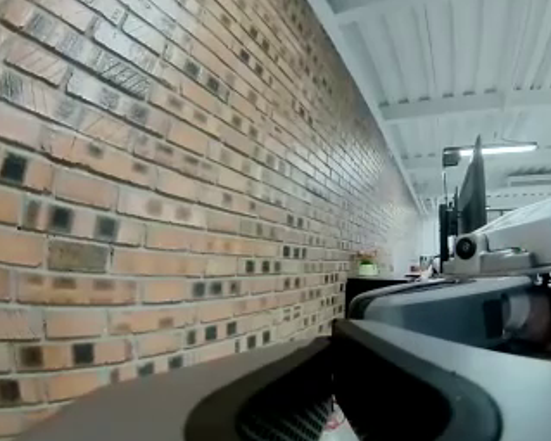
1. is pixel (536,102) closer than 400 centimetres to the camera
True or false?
true
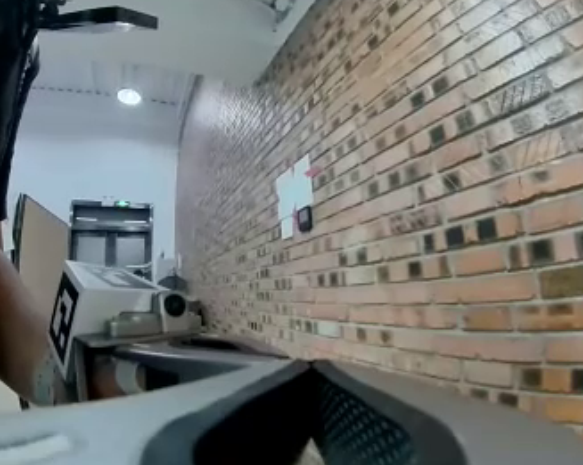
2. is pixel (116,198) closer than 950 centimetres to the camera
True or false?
true
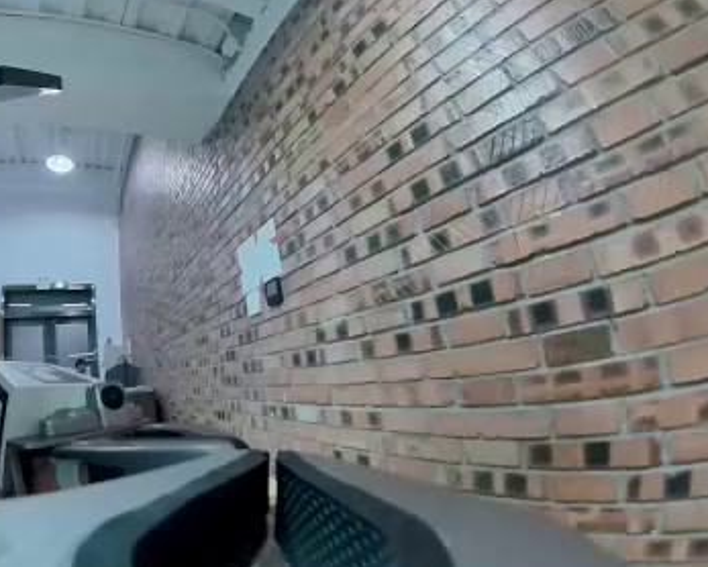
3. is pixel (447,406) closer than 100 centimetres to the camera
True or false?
true
